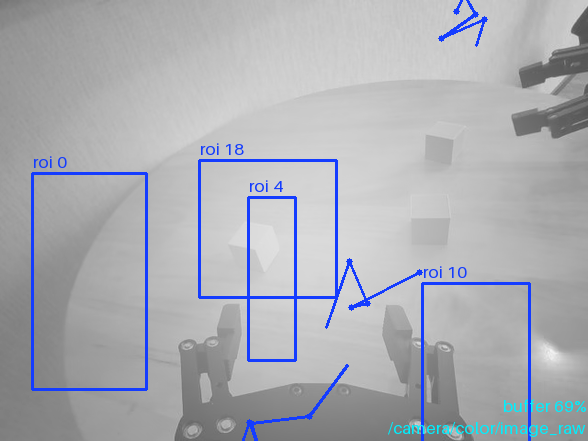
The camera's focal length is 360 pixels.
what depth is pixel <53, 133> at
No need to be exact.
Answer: 43cm
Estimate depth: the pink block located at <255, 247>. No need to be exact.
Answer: 30cm
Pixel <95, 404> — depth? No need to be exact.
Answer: 26cm
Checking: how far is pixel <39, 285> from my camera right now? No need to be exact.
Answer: 48cm
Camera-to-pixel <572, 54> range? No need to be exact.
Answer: 31cm
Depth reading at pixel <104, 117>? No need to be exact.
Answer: 46cm
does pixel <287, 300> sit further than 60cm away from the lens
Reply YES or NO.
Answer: NO
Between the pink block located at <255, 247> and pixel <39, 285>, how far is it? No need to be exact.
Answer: 35cm
